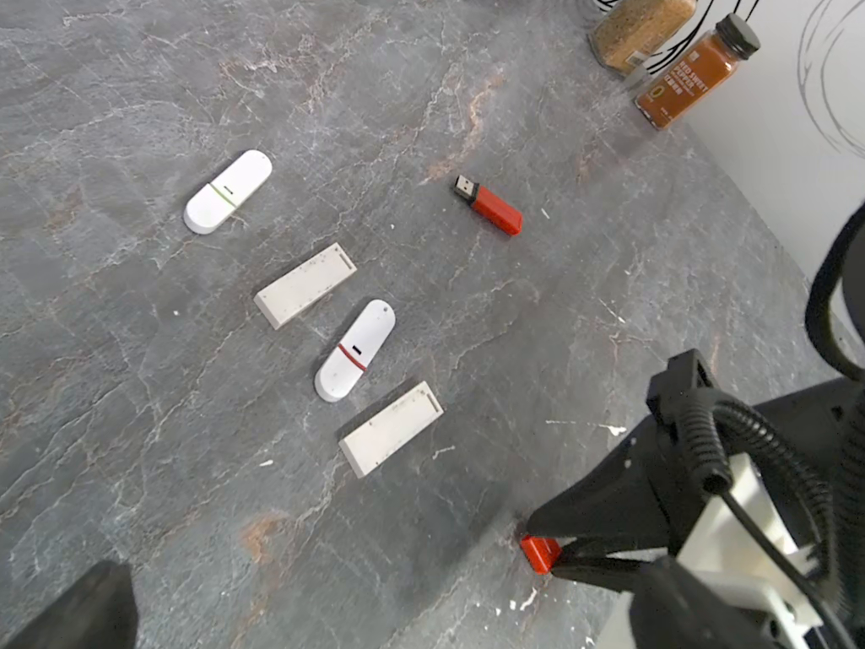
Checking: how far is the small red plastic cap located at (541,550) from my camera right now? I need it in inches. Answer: roughly 10.9 inches
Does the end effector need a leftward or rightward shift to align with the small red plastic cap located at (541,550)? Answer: right
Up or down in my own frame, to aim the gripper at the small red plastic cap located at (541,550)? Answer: down
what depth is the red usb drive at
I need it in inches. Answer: roughly 14.9 inches
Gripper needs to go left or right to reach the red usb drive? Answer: right
